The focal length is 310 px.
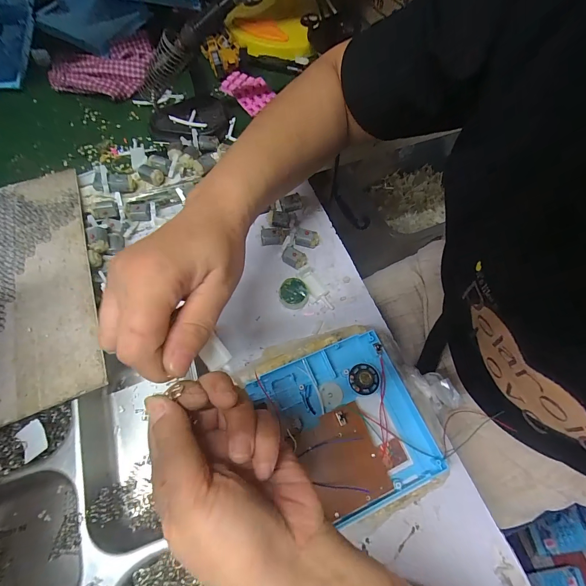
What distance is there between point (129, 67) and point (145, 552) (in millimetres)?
622

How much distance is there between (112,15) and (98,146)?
0.317 meters

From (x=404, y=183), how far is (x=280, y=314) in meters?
0.886

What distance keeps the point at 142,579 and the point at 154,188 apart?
0.391m

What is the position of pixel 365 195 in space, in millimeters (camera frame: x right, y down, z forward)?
(241, -325, 1037)

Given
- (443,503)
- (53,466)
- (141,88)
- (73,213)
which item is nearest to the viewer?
(53,466)

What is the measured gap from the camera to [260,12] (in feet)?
1.854

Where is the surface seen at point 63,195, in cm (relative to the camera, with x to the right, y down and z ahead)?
(-27.7, -11.7, 37.5)

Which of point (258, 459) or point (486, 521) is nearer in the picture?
point (258, 459)

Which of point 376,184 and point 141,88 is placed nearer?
point 141,88

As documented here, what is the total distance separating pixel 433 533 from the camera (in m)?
0.278

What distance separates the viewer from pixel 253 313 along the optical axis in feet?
1.163

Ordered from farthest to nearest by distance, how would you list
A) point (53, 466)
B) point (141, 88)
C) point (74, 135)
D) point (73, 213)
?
point (141, 88) > point (74, 135) > point (73, 213) > point (53, 466)

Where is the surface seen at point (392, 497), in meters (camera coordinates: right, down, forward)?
(0.080, 0.165, 0.251)

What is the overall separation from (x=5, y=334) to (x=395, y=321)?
428 millimetres

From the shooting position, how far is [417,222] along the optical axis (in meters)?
0.964

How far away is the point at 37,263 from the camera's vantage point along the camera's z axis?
33.4 cm

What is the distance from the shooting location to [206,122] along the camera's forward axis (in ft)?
1.460

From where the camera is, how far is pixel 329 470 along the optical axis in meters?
0.260

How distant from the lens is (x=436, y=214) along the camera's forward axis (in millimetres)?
1010

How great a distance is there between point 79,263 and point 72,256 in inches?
0.57

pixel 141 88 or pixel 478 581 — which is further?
pixel 141 88

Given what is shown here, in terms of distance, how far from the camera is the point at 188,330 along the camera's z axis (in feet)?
0.559
